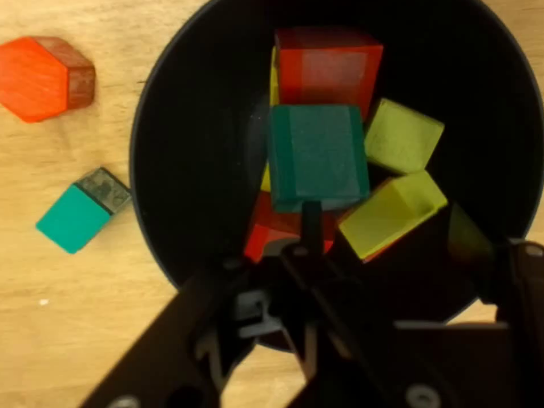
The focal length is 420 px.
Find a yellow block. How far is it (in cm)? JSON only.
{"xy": [387, 217], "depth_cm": 19.4}
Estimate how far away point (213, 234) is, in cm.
21.2
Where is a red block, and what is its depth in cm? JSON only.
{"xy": [334, 71], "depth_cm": 16.9}
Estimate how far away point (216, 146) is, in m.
0.210
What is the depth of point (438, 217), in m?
0.223
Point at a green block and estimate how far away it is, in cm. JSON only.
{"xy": [319, 157], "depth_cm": 16.4}
